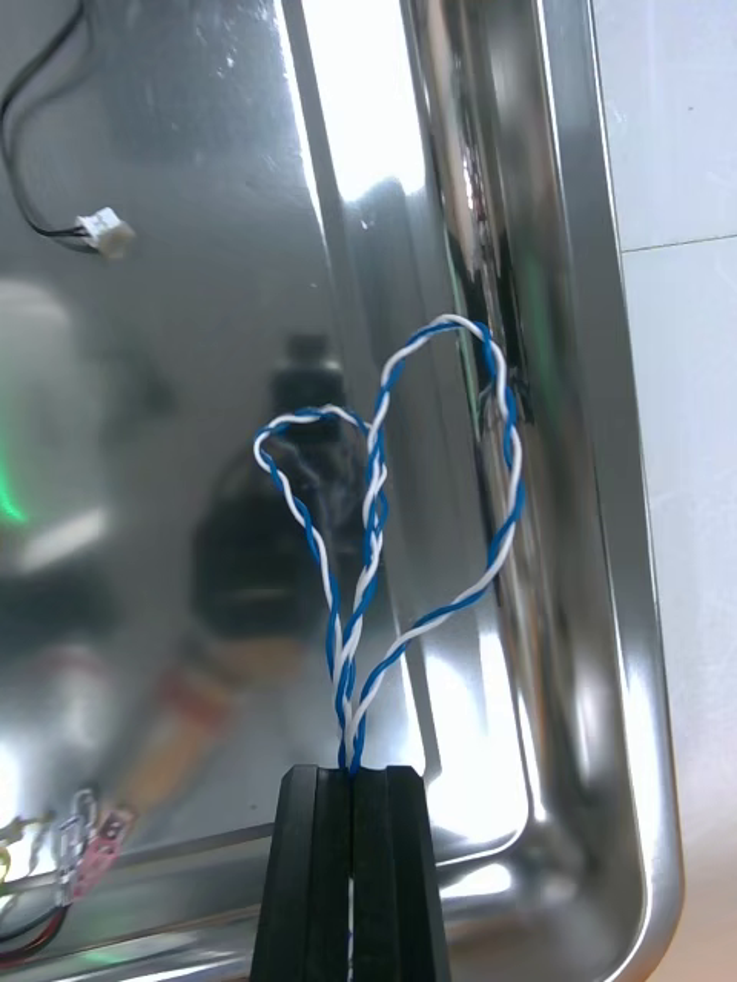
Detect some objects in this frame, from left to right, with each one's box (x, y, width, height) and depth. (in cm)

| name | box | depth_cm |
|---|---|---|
| stainless steel tray | [0, 0, 682, 982] | 14.6 |
| black cable with white connector | [0, 0, 134, 258] | 14.4 |

